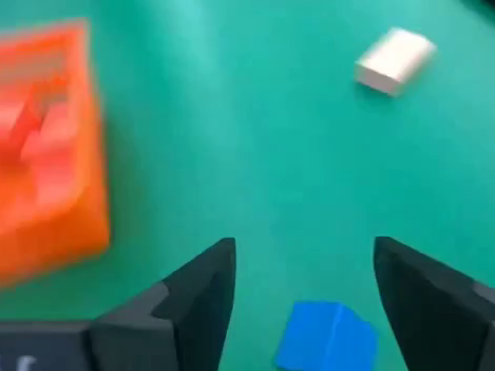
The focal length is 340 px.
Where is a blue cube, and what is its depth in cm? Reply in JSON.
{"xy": [317, 328], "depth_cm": 14.6}
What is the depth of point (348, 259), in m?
0.173
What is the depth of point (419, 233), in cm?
17.9
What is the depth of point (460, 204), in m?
0.188
